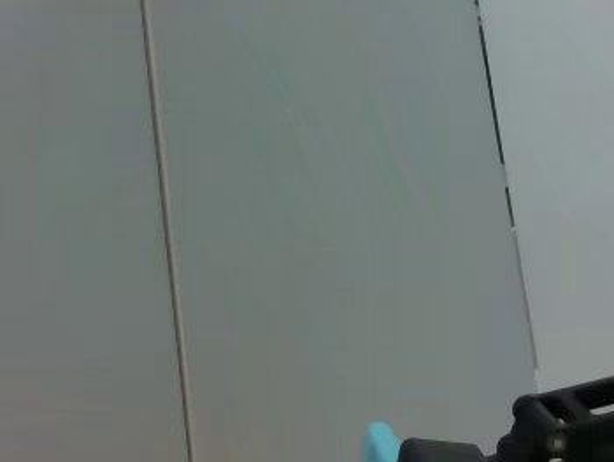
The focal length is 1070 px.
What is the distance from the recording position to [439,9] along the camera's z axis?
90.7 cm

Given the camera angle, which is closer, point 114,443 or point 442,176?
point 114,443

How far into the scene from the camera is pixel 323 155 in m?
0.743

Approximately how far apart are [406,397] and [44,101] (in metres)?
0.343

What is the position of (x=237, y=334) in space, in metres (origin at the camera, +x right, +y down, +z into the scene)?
(-0.041, 0.062, 0.640)

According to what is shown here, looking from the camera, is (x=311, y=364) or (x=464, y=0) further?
(x=464, y=0)

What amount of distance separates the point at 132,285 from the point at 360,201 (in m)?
0.232

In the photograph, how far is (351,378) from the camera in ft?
2.349

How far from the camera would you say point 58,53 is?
0.574 m

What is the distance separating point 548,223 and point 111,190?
0.447 meters

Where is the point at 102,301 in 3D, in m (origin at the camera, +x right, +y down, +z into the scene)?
(-0.109, 0.038, 0.564)

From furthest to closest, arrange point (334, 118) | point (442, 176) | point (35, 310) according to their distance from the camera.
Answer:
point (442, 176)
point (334, 118)
point (35, 310)

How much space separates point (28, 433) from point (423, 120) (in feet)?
1.474

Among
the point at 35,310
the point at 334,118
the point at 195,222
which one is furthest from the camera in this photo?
the point at 334,118

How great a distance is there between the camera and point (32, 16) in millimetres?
566

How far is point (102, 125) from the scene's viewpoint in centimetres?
58.9

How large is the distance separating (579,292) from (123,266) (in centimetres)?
44.7

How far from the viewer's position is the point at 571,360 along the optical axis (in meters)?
0.892

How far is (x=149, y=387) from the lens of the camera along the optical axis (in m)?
0.579

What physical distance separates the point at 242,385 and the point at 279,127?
179 millimetres

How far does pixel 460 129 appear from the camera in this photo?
2.936 ft

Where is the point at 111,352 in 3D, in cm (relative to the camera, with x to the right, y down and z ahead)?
(-10.4, 6.5, 56.2)

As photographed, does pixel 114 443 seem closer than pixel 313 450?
Yes
